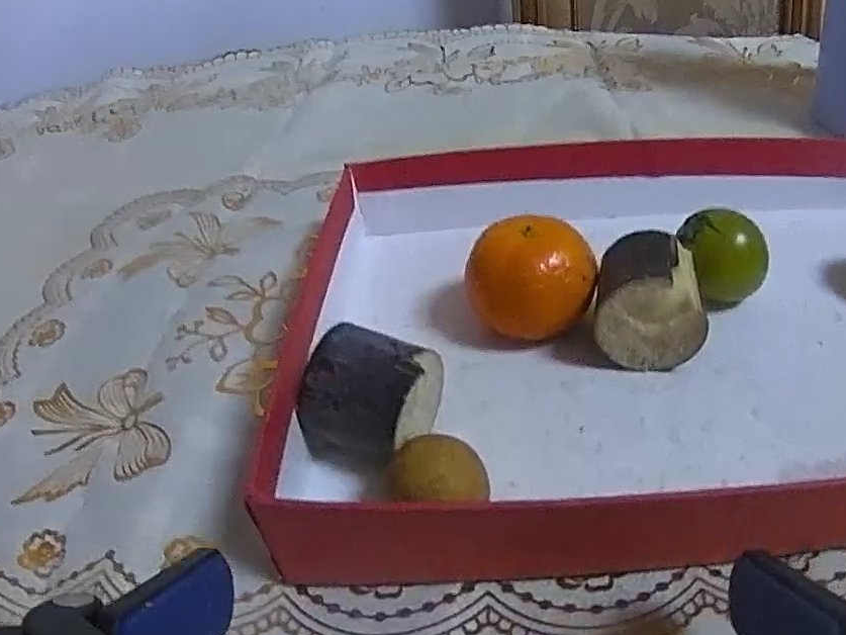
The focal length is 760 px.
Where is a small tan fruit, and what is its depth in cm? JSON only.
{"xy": [434, 469], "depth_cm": 18.0}
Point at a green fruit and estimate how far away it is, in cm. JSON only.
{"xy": [726, 246], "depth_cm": 24.4}
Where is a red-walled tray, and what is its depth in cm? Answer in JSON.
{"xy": [816, 424], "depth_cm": 21.5}
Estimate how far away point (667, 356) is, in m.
0.232
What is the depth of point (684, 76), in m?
0.488
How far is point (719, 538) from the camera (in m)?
0.169
